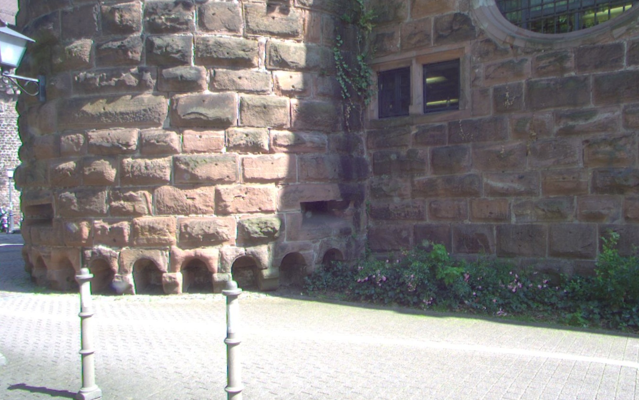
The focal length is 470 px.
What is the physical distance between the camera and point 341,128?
7.70 meters

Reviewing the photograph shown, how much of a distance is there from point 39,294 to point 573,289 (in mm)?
7647

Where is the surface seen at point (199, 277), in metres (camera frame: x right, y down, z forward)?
(-1.85, 1.16, 7.40)

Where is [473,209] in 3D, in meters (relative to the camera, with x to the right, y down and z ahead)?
(2.37, 0.14, 7.03)

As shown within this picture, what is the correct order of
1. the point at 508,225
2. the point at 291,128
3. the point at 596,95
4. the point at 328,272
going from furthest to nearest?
the point at 328,272 > the point at 291,128 > the point at 508,225 > the point at 596,95

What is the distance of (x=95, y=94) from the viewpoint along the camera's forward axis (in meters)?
7.22

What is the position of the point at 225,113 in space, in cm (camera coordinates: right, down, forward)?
(-134, -119, 691)

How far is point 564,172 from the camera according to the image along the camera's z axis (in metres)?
6.28

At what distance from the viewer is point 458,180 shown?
281 inches

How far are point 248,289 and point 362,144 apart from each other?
9.71 ft

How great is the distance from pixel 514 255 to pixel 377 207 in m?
2.37

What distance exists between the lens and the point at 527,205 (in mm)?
6571

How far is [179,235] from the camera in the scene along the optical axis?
6937 mm

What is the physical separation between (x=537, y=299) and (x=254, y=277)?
419cm

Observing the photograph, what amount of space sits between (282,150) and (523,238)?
3.80 metres

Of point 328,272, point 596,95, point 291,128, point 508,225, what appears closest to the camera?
point 596,95

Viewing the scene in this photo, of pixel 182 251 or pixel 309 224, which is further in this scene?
pixel 309 224

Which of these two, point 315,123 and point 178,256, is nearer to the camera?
point 178,256

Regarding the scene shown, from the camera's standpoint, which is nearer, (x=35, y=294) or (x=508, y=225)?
(x=508, y=225)

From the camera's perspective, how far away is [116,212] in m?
7.07

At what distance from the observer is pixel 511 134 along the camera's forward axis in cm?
670

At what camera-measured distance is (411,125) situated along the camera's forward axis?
7.62m

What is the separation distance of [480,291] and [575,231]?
1545 mm
